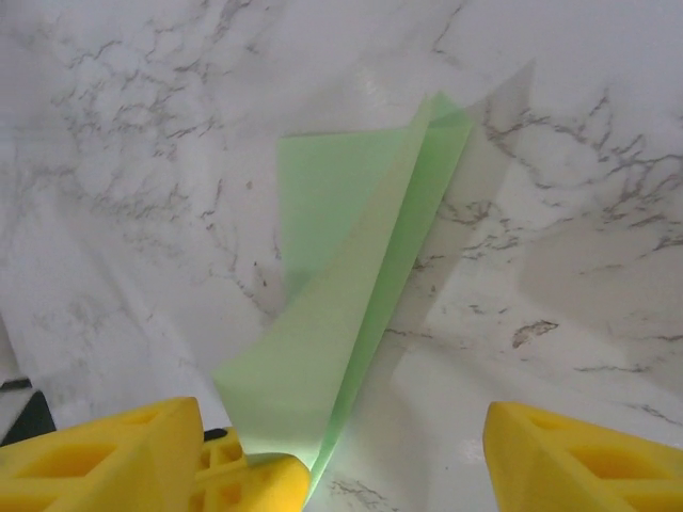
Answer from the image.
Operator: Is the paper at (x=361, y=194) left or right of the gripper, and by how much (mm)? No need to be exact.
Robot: right: 6 millimeters
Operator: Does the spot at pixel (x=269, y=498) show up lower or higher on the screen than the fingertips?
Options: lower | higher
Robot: lower
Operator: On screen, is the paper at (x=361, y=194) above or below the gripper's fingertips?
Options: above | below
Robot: above
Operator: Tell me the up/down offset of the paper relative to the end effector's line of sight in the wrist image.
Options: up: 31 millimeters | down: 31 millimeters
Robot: up: 31 millimeters
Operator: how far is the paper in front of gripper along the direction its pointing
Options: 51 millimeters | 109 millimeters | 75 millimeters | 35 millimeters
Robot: 75 millimeters
